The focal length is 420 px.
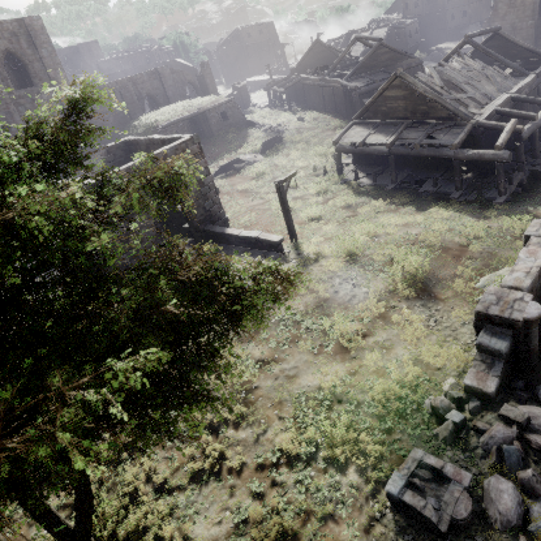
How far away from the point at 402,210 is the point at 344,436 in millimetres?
14599

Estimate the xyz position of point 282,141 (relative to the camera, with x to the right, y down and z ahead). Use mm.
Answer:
(1077, -11312, 35253)

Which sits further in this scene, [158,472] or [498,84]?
[498,84]

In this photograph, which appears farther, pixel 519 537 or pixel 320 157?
pixel 320 157

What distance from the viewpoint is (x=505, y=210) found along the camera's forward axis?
19.5 meters

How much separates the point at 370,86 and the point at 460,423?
32.2 m

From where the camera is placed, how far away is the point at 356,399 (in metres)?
12.3

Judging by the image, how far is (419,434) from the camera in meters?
10.9

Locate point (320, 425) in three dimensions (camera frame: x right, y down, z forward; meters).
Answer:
(1.41, 4.09, 11.83)

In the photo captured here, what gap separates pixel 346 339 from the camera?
1426 cm

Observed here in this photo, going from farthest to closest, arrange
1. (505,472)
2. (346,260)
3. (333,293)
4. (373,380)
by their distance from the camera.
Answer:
(346,260) → (333,293) → (373,380) → (505,472)

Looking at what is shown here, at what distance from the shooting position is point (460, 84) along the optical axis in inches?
933

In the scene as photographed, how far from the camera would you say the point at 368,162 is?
2846 cm

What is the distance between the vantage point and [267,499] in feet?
34.4

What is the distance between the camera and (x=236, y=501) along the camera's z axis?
10.6 m

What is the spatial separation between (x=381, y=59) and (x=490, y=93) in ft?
52.9

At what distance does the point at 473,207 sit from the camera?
2000cm

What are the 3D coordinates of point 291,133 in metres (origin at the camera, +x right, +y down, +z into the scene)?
(1.93, -12.45, 36.44)

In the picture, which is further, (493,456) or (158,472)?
(158,472)

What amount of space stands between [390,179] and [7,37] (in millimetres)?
30200

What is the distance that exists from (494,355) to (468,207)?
11.8m

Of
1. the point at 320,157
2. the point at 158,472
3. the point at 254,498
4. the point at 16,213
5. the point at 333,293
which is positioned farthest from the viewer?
the point at 320,157

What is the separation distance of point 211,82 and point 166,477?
4285 centimetres
